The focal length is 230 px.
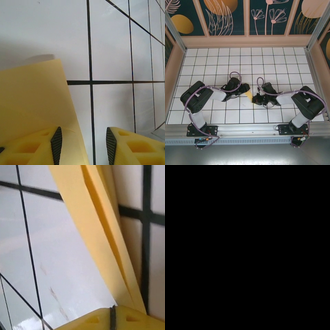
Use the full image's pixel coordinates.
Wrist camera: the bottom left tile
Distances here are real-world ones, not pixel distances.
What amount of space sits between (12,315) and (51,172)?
21.1cm

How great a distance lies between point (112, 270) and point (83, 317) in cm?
2.0

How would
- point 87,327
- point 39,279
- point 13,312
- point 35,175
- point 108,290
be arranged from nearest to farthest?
point 87,327, point 108,290, point 35,175, point 39,279, point 13,312

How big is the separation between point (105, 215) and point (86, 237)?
0.058 feet

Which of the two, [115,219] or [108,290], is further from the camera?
[108,290]

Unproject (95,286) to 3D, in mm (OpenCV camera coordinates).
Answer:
(6, 18, 109)

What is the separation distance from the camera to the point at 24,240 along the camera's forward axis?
0.551ft

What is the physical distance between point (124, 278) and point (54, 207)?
0.177 ft

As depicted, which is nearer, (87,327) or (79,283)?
(87,327)

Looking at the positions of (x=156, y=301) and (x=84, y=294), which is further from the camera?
(x=84, y=294)

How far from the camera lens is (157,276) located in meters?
0.07

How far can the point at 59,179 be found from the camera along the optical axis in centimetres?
9.9

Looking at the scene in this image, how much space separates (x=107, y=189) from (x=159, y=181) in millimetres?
20

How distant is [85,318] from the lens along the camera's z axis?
8.2 centimetres

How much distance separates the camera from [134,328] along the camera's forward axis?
0.237 feet

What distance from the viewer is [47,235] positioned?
13.5 centimetres

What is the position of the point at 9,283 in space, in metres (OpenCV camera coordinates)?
(-0.073, 0.036, 0.243)

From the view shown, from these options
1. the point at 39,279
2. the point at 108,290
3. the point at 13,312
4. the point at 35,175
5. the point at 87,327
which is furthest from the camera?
the point at 13,312

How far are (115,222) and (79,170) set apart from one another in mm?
25

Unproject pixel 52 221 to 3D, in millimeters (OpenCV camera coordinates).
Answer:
(-16, -14, 125)

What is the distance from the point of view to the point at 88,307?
0.12 metres

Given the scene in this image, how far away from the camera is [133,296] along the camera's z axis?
8.4cm

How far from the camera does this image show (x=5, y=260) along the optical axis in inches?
8.94
